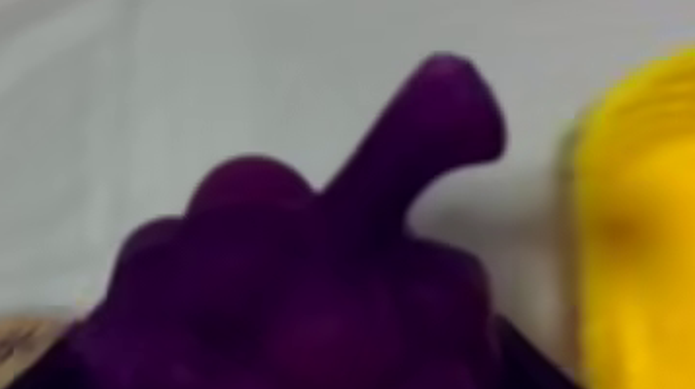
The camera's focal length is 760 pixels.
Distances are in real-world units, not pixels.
how far point <232, 41> from point <670, 273>
Roughly is fine. Tell me briefly.
~0.30m
distance camera point <688, 142>
Roughly is fine. Tell me briefly.
Roughly 0.39m.
what depth is point <329, 18> at
Roughly is fine. Tell me briefly.
Close to 0.46m.
Between point <329, 18> and point <166, 141>, what's the distance? Roughly is fine. Tell me briefly.
Around 0.13m, point to point.
Check whether the distance from the camera to point <670, 273> exceeds 0.2m. Write 1 for yes and 0 for no.
1
Quick one: depth of point <166, 141>? Roughly is fine. Tell me briefly.
That's 0.46m.
between point <672, 135> and point <232, 41> which is further from camera
Tell me briefly.
That would be point <232, 41>.
